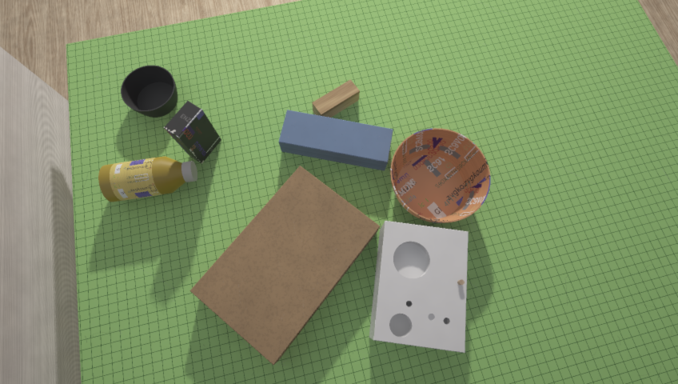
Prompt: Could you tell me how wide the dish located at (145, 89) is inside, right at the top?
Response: Roughly 0.080 m.

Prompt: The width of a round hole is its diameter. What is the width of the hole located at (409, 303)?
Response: Roughly 0.008 m.

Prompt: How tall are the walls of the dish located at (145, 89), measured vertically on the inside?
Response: Roughly 0.033 m.

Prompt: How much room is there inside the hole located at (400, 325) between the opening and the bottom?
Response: Roughly 0.017 m.

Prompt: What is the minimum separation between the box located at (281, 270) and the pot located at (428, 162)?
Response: Roughly 0.043 m.

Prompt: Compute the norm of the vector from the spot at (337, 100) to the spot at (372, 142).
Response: Roughly 0.094 m.

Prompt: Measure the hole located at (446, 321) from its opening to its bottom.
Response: Roughly 0.013 m.

